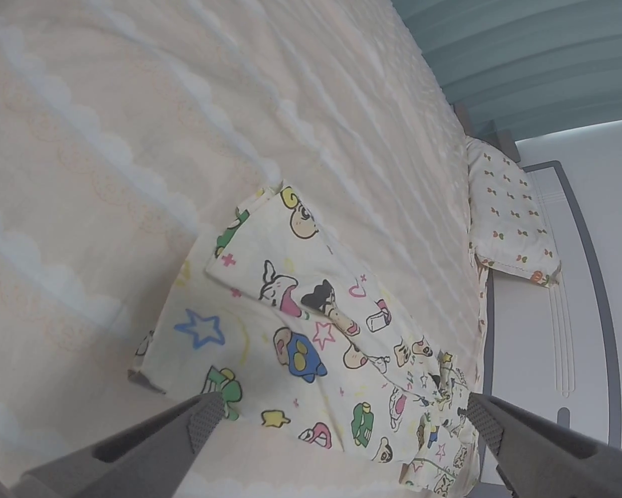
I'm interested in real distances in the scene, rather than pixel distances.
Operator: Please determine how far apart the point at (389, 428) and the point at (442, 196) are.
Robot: 20.9 inches
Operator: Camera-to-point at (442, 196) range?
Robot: 23.1 inches
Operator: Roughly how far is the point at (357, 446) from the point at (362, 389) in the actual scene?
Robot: 2.2 inches
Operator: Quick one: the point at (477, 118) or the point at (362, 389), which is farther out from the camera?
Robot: the point at (477, 118)
